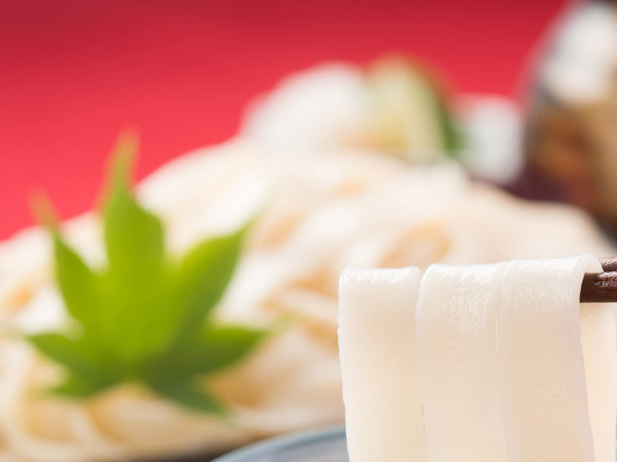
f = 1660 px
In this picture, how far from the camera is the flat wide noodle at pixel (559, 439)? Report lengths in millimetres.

216

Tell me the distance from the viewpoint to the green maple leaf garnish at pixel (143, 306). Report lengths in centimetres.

35.0

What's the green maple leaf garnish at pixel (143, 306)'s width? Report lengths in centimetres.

5.7

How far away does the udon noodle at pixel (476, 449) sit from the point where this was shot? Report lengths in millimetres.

224

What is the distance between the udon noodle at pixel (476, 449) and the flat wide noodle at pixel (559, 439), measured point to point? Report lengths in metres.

0.013

